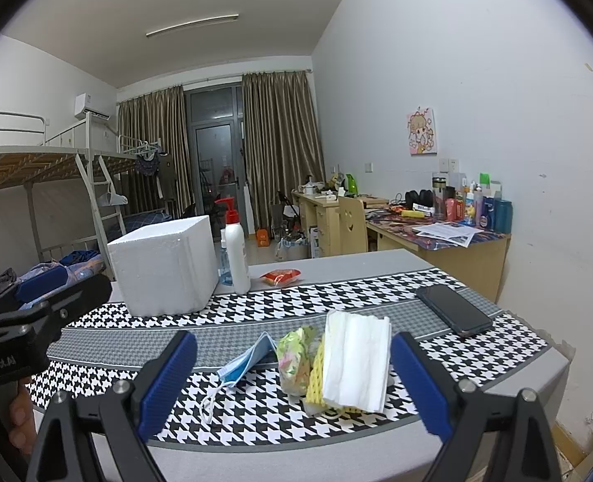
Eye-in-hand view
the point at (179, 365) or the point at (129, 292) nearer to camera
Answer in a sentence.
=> Depth-wise, of the point at (179, 365) and the point at (129, 292), the nearer is the point at (179, 365).
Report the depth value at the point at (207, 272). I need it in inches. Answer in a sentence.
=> The point at (207, 272) lies at roughly 19.5 in from the camera.
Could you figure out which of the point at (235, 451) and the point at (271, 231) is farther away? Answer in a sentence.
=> In this photo, of the point at (235, 451) and the point at (271, 231), the more distant one is the point at (271, 231).
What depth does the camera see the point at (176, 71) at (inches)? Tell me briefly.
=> The point at (176, 71) is at a depth of 125.0 in.
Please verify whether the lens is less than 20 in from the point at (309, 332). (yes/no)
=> yes
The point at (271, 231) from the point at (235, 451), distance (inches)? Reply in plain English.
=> Straight-line distance, the point at (271, 231) to the point at (235, 451): 144.8 in.
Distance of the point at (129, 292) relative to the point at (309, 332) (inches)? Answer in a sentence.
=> The distance of the point at (309, 332) from the point at (129, 292) is about 14.2 in.
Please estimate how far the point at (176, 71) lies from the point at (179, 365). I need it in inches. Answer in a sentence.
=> Taking depth into account, the point at (176, 71) and the point at (179, 365) are 183.6 in apart.
